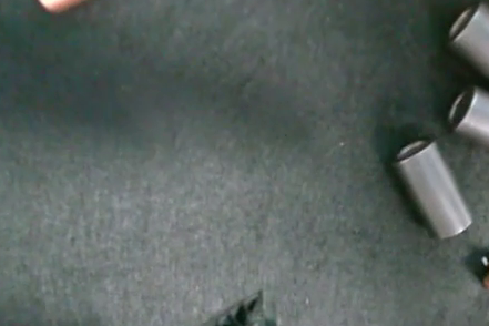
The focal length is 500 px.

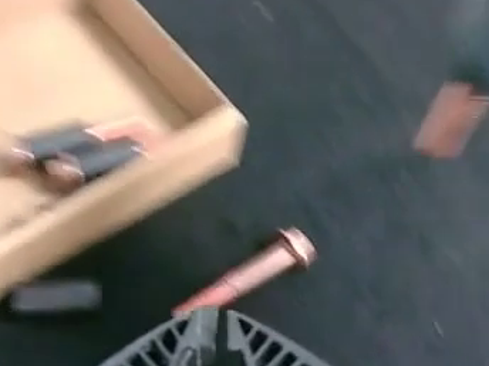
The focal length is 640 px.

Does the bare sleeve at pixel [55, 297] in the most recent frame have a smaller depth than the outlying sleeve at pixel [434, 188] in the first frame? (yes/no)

no

